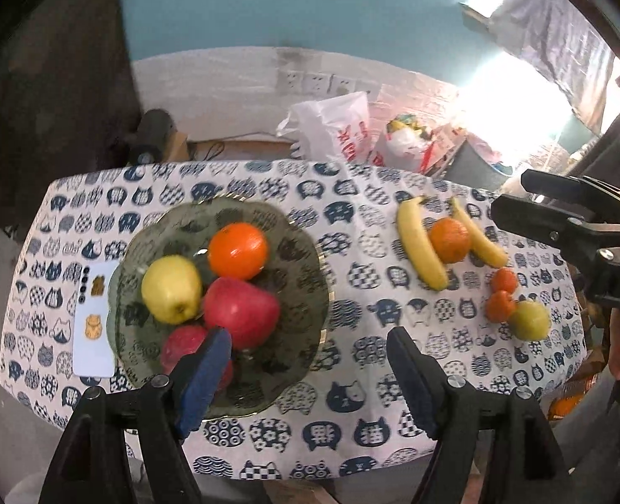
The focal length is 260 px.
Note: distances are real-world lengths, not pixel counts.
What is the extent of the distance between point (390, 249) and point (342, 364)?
0.162 metres

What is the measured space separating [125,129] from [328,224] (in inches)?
31.23

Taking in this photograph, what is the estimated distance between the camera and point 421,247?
308 millimetres

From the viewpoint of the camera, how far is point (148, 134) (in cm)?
62.5

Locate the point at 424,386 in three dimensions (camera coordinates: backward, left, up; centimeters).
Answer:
(-7.3, -4.0, -4.6)

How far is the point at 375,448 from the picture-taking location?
7.69 inches

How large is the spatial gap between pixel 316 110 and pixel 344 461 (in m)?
0.786

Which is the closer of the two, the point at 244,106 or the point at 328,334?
the point at 328,334

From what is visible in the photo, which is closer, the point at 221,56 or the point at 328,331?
the point at 328,331

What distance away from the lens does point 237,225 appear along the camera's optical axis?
26.7 centimetres

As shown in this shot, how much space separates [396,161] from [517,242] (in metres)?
0.436

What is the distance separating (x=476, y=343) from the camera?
28.8 centimetres

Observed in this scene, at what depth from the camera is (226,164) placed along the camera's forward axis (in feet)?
1.152

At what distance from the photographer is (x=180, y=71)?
59.8cm

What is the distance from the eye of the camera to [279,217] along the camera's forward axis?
28.4 centimetres

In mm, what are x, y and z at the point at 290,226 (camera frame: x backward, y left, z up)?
(-280, 21, 28)

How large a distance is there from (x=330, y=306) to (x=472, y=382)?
227 mm

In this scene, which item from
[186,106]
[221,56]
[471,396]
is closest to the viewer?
[471,396]

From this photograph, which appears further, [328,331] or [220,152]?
[220,152]

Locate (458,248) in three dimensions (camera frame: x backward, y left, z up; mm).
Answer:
(-308, -202, 6)

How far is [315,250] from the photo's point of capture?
0.264 metres

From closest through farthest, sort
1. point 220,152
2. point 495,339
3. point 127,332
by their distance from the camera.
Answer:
point 127,332 < point 495,339 < point 220,152

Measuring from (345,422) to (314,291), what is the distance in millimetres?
150
